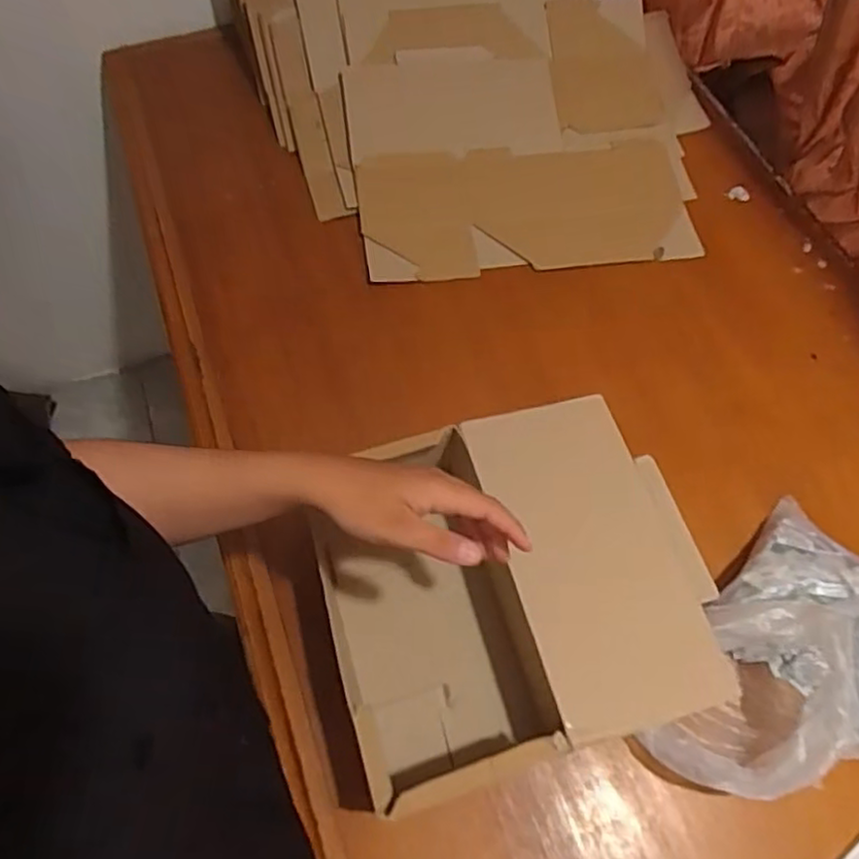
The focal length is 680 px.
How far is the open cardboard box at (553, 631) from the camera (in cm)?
57.7
